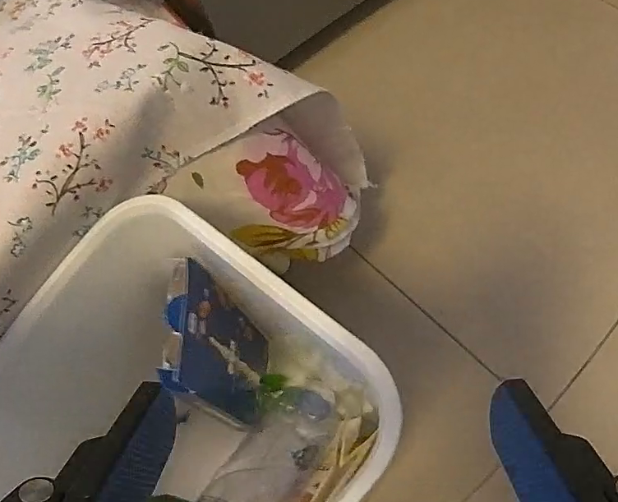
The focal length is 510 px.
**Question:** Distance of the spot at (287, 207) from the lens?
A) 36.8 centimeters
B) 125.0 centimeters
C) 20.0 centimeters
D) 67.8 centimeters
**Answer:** A)

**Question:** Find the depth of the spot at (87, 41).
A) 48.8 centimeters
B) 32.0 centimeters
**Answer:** B)

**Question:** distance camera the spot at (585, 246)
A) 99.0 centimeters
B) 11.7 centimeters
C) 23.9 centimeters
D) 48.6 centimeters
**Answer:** D)

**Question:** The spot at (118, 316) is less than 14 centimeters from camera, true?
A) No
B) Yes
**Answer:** A)

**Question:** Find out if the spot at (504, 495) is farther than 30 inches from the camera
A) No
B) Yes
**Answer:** A)

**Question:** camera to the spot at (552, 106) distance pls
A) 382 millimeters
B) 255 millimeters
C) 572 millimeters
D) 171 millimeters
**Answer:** C)

